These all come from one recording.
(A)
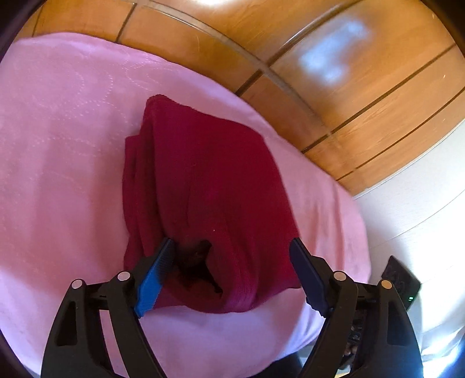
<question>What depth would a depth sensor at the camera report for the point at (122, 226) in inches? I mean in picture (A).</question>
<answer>6.2 inches</answer>
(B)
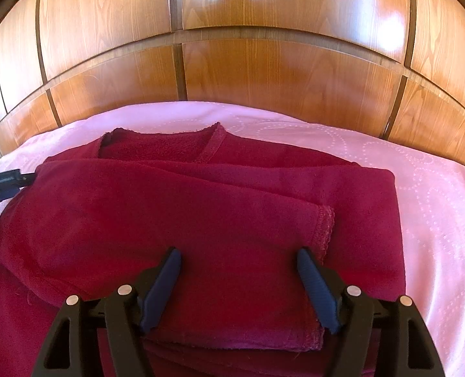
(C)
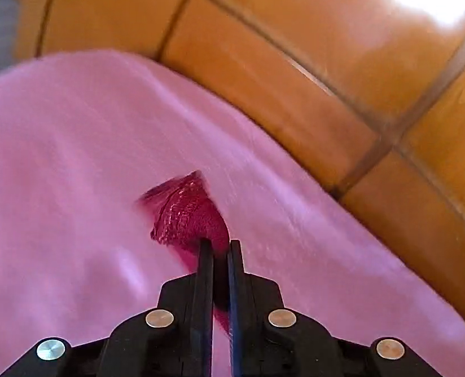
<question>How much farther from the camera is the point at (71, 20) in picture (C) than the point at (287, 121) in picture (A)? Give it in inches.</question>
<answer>4.2 inches</answer>
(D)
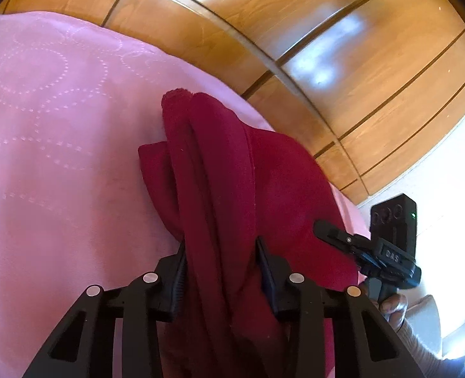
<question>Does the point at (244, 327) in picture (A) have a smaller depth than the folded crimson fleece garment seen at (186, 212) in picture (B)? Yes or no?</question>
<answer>no</answer>
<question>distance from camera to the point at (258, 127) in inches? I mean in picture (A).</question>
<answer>20.3 inches</answer>
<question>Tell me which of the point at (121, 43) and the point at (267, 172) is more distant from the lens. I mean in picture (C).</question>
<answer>the point at (121, 43)</answer>
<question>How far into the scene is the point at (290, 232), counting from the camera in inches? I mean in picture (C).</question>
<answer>15.7 inches</answer>
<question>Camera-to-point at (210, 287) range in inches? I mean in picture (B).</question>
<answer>3.8 inches</answer>
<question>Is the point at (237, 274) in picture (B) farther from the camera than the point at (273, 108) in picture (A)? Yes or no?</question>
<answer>no</answer>
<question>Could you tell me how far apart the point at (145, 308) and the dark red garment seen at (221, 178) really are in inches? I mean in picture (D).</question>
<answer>3.2 inches</answer>
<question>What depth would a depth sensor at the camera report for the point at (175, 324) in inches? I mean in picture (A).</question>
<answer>5.6 inches</answer>
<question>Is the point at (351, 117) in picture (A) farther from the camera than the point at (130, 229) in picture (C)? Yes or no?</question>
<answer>yes</answer>
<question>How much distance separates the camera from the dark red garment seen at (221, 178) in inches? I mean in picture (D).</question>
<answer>4.5 inches</answer>
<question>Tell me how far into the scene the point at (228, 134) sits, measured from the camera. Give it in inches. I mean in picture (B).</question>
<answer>7.7 inches</answer>
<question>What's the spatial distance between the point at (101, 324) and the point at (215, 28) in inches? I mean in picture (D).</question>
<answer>18.9 inches</answer>
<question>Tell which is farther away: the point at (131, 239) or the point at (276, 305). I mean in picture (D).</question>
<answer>the point at (131, 239)</answer>
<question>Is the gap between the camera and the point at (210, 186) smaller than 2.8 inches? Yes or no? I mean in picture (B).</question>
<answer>no</answer>
